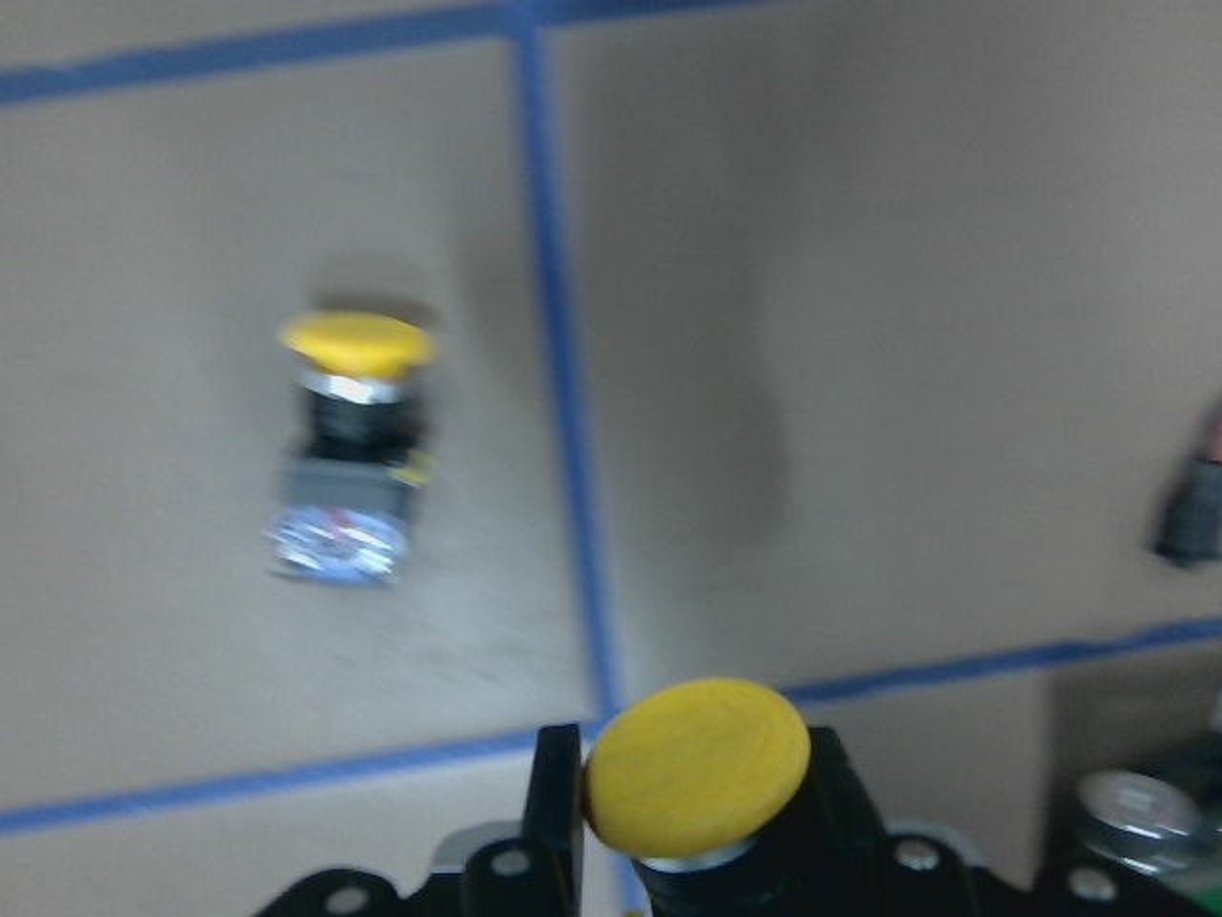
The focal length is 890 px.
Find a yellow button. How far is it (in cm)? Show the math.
Pixel: (697, 765)
Edges: (586, 804), (806, 730)
Apparent size = √((806 - 586)² + (804 - 730)²) = 232 px
True size ≈ 3.6 cm
Distance from the camera = focal length · true size / apparent size = 890 · 3.6 / 232 = 13.8 cm
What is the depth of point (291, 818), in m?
0.307
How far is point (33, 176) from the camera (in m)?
0.242
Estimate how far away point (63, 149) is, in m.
0.240
